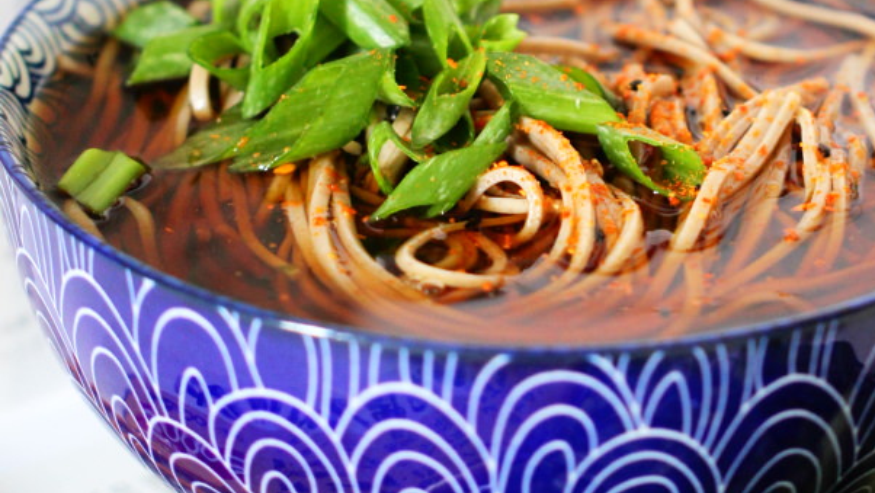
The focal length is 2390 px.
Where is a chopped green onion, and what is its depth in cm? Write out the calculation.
Pixel: (101, 178)
Edges: (57, 189), (144, 165)
Apparent size = sqrt((144 - 57)^2 + (189 - 165)^2) = 90 px
Physical size ≈ 1.4 cm
Depth = focal length * physical size / apparent size = 2390 * 1.4 / 90 = 37.2 cm
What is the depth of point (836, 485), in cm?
34.2
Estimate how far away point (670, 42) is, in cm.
41.5
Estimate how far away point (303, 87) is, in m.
0.371
